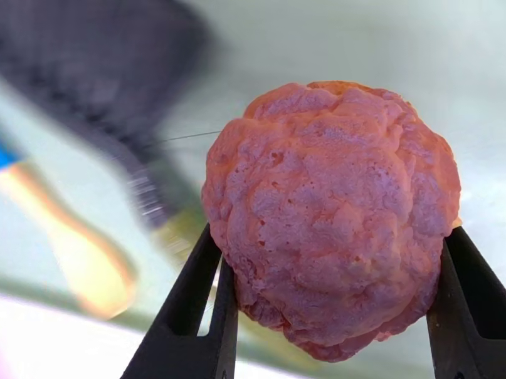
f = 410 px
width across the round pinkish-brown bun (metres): 0.063
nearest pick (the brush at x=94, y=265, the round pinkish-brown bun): round pinkish-brown bun
